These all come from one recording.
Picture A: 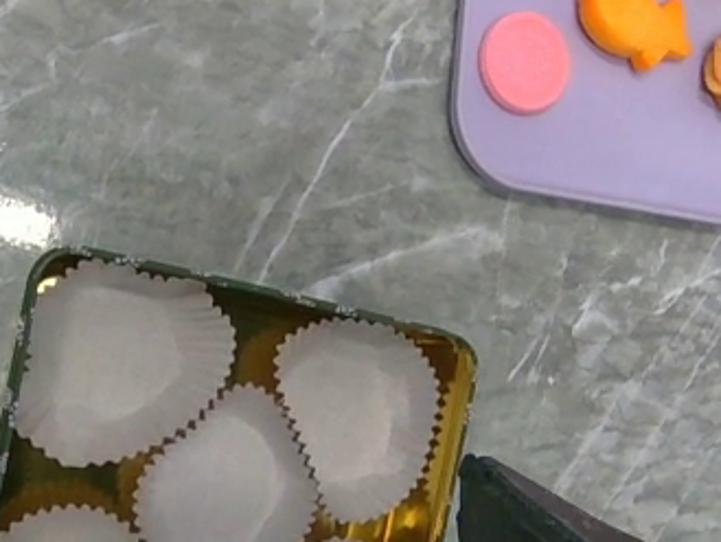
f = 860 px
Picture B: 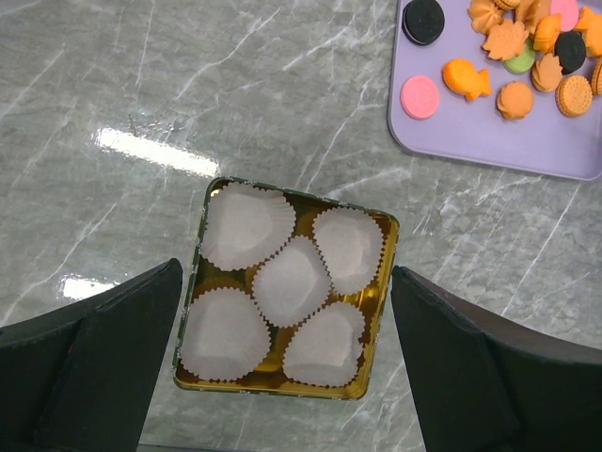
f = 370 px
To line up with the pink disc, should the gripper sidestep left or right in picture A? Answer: Right
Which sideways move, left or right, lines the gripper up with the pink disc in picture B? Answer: Right
